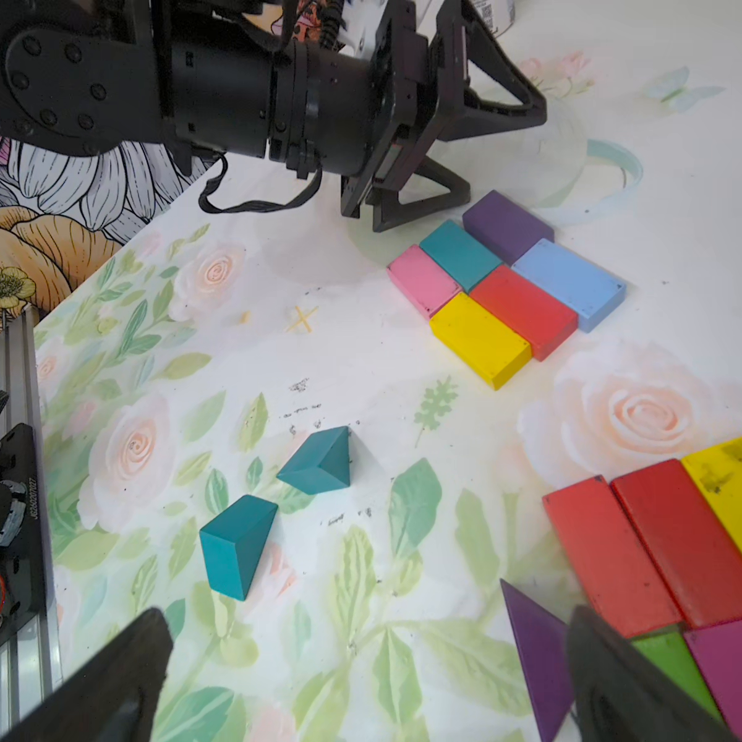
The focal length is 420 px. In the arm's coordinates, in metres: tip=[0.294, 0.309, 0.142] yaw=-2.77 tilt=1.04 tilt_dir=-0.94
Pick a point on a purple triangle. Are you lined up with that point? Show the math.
Purple triangle: pixel (537, 656)
Going straight down, the gripper lands at: (474, 636)
Offset right in the image ≈ 0.029 m
Offset up in the image ≈ -0.007 m
Image right, in the arm's axes = (cos(yaw), sin(yaw)) = (cos(-2.77), sin(-2.77)) = (-0.932, -0.363)
Image up, in the arm's axes = (-sin(yaw), cos(yaw)) = (0.363, -0.932)
Move = offset right * image right + offset up * image up = 0.029 * (-0.932, -0.363) + (-0.007) * (0.363, -0.932) = (-0.030, -0.004) m
New position = tip + move = (0.294, 0.309) + (-0.030, -0.004) = (0.264, 0.305) m
Distance to move = sqrt((-0.030)^2 + (-0.004)^2) = 0.030 m
Lined up (within 0.02 m)? 0.030 >= 0.02, so no
